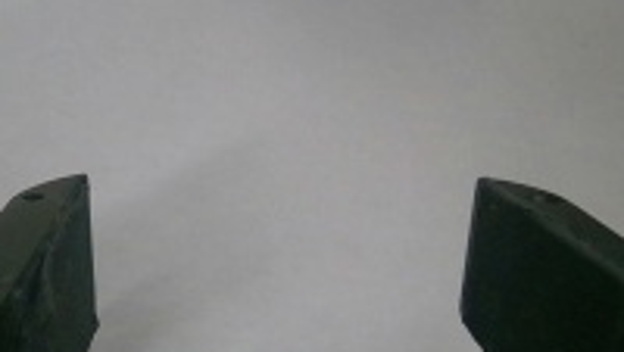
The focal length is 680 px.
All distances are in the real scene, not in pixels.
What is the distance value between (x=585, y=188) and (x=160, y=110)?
13.3cm

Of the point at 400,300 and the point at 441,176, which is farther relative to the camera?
the point at 441,176

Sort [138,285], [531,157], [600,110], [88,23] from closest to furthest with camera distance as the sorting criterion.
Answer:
[138,285]
[88,23]
[531,157]
[600,110]

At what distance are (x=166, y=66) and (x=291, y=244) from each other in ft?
0.179

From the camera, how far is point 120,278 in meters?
0.139

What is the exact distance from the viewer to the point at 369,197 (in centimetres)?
18.0

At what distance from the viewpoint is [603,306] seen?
79 mm

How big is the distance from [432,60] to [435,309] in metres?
0.080

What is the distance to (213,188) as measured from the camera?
6.28 inches

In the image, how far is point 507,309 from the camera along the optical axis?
0.097 m

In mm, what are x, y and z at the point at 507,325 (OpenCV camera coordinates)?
(26, 21, 97)

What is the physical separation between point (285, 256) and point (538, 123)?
10.5 centimetres

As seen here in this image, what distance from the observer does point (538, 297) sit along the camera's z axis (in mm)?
91

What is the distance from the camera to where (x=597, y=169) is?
22.6 cm

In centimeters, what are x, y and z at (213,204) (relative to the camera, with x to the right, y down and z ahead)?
(-2.3, 0.7, 15.8)

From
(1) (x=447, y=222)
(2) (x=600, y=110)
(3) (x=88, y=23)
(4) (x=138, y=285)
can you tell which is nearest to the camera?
(4) (x=138, y=285)

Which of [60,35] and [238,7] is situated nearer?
[60,35]

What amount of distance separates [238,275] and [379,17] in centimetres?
10.0

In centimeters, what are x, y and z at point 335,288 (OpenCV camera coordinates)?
(0.5, 2.7, 16.3)

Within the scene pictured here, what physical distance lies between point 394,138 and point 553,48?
3.33 inches

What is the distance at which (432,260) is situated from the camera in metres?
0.180

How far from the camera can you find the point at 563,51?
247mm

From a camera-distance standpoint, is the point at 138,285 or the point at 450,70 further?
the point at 450,70
